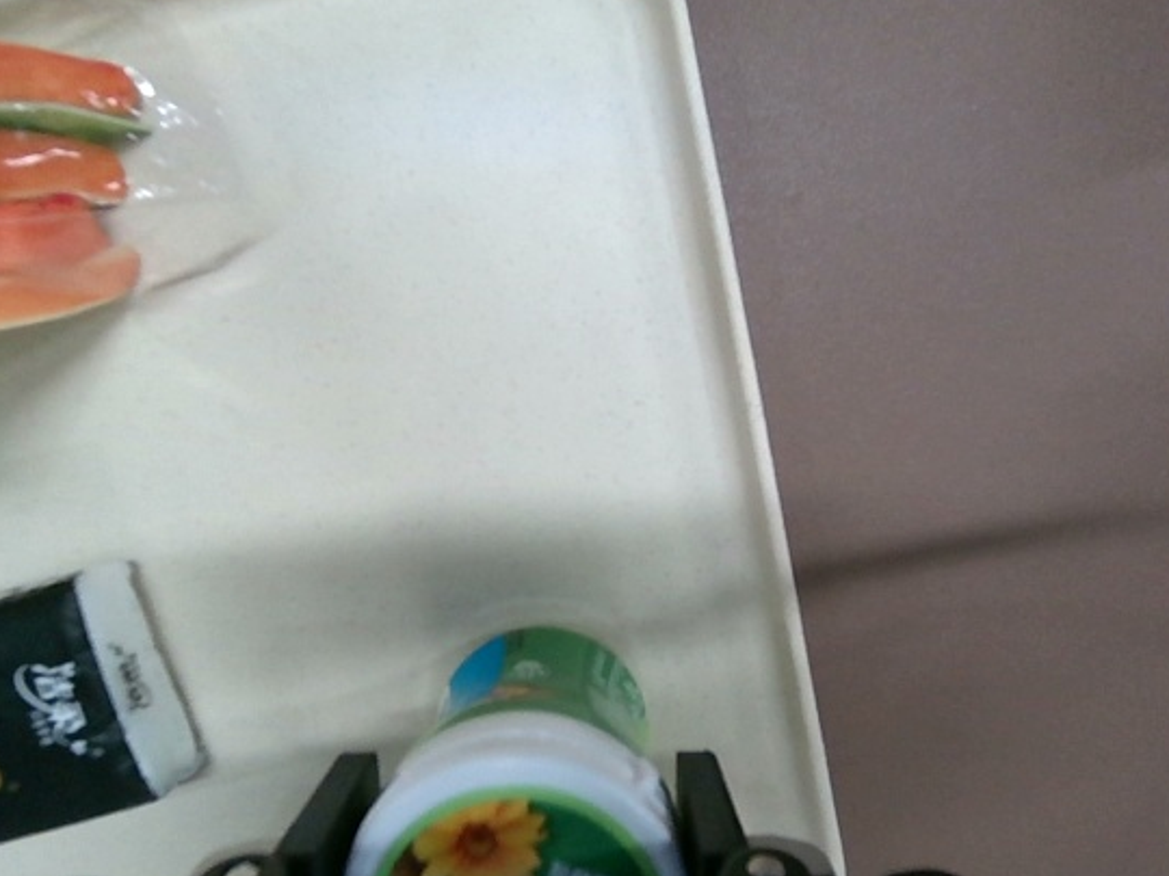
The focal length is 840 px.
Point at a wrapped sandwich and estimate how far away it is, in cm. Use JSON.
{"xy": [14, 182], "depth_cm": 16.1}
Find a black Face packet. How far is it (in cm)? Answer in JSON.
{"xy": [14, 723], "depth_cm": 18.0}
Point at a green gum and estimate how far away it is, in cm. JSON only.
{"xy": [518, 844], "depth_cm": 12.3}
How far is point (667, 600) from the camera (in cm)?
20.2
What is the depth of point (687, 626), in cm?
20.3
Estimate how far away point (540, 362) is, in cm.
19.5
